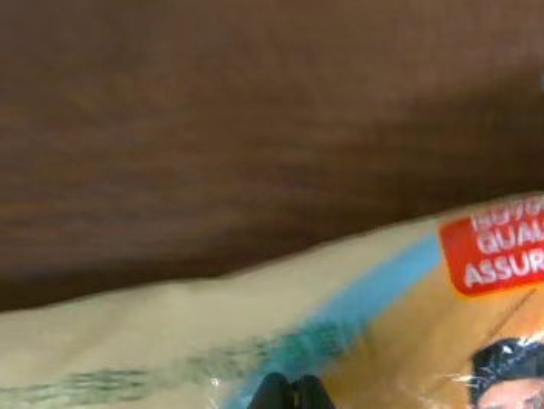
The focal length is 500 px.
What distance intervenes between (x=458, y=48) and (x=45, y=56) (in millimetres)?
122

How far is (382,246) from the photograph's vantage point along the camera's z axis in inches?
4.11

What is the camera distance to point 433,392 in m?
0.096

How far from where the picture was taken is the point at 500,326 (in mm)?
93

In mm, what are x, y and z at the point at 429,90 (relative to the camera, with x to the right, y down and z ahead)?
(39, -28, 122)

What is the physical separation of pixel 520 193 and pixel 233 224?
7.3 cm

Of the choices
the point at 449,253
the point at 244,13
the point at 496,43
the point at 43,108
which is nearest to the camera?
the point at 449,253

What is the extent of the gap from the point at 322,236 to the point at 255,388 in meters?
0.043

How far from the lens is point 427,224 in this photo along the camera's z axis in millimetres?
101

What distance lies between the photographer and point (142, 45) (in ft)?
0.485

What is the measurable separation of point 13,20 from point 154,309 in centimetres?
11.0

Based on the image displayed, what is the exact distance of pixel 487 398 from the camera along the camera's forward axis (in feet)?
0.308

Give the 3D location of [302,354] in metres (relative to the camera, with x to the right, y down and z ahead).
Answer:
(0.007, 0.031, 0.104)

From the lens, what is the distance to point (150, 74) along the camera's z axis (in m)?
0.147

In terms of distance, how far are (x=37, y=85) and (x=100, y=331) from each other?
0.284ft

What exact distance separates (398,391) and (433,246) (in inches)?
1.17

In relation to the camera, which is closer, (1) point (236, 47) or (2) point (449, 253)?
(2) point (449, 253)

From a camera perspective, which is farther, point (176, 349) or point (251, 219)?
point (251, 219)

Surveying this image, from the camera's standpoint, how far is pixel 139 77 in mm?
148

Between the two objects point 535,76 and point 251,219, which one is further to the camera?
point 251,219

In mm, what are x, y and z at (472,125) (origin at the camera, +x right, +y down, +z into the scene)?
(48, -19, 118)

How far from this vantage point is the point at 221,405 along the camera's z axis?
10.6 cm

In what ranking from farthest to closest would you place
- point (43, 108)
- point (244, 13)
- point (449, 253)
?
point (43, 108), point (244, 13), point (449, 253)
